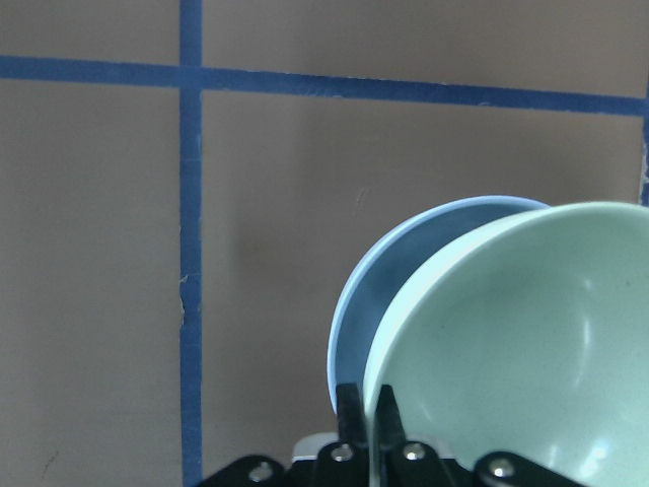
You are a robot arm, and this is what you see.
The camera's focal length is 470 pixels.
Operator: For this image, is the spot at pixel (221, 325) less than 10 centimetres away from the camera?
Robot: No
Operator: Depth to the spot at pixel (574, 232), please. A rough figure will do.
Robot: Roughly 16 centimetres.
Operator: Depth of the spot at pixel (440, 255) from the viewer? A rough figure will do.
Robot: Around 16 centimetres.
Operator: What's the camera's distance to the spot at pixel (333, 241)? A rough figure will do.
Robot: I'd estimate 24 centimetres.
Operator: From where this photo was taken, how far away is the spot at pixel (447, 96)? A rough figure will do.
Robot: That's 23 centimetres.
